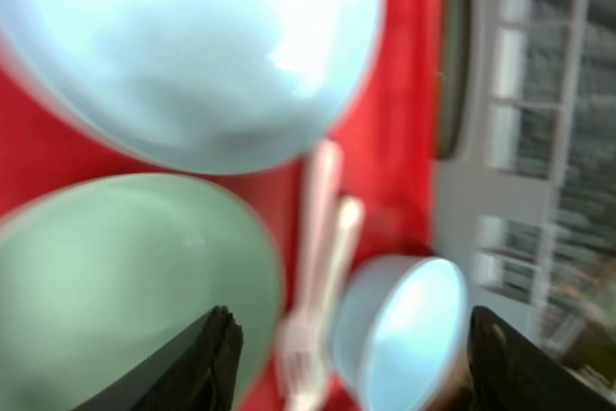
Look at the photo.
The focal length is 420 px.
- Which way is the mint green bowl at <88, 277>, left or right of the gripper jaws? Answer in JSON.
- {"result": "left"}
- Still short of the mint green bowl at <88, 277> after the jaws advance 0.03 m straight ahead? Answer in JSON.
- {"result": true}
